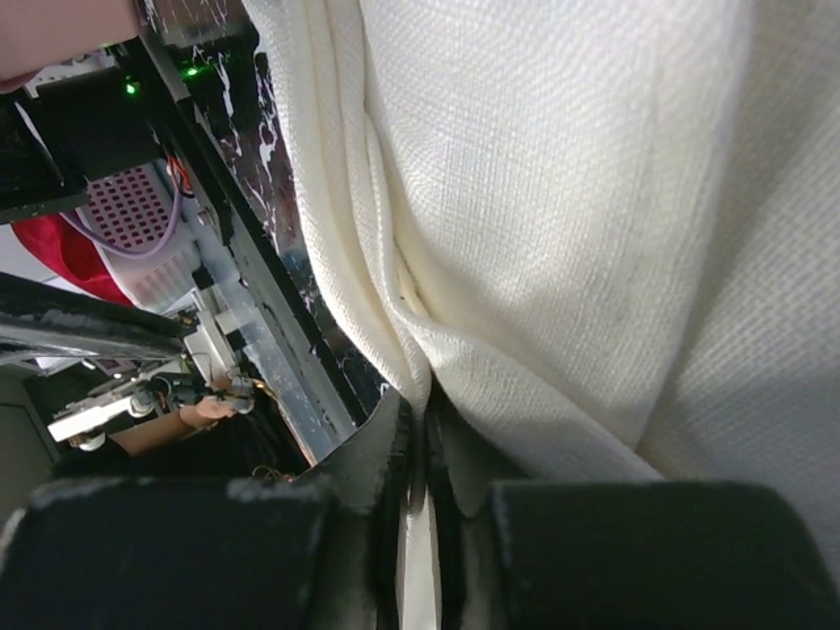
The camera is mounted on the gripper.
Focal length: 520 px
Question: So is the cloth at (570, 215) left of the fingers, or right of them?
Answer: For the cloth at (570, 215), it's right.

